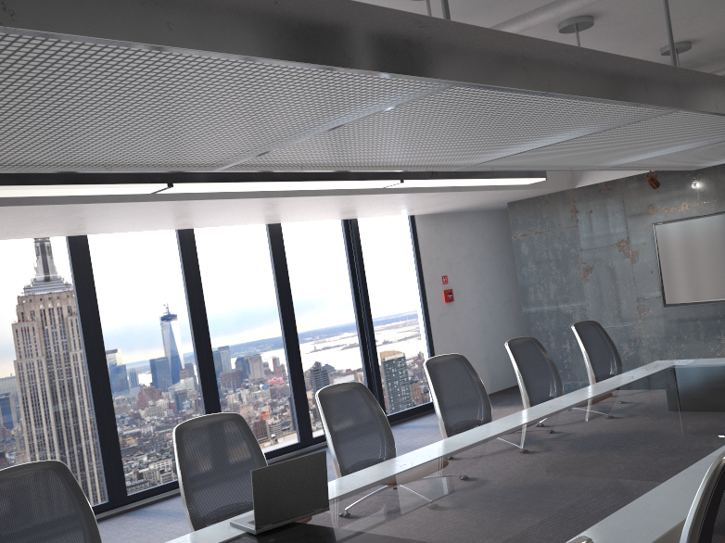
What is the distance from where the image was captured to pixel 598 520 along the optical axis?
2.94 m

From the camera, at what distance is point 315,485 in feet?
11.7

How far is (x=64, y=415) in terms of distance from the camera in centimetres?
726

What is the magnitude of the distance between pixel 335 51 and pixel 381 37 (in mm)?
200

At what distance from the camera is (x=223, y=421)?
431 cm

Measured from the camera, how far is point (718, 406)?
4.63 m

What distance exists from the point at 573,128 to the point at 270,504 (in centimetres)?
222

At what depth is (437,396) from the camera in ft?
17.9

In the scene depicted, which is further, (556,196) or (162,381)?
(556,196)

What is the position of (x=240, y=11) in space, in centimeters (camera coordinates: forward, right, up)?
(199, -29, 62)

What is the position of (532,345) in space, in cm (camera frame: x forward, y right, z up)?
(622, 130, -56)

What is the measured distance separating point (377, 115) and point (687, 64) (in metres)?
5.83

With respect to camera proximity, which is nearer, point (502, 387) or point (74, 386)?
point (74, 386)

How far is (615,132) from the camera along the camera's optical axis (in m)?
4.28

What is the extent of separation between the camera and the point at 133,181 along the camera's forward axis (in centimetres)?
463

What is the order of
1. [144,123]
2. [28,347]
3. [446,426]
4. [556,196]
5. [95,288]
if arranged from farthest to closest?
[556,196] → [95,288] → [28,347] → [446,426] → [144,123]

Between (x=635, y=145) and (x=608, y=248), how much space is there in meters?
4.98

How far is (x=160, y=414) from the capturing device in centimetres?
791

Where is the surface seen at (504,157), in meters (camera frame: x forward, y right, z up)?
(4.62, 0.80, 0.63)

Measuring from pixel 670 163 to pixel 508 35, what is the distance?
4021 mm

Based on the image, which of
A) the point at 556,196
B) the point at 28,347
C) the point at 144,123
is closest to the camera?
the point at 144,123

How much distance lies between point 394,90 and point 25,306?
5498mm
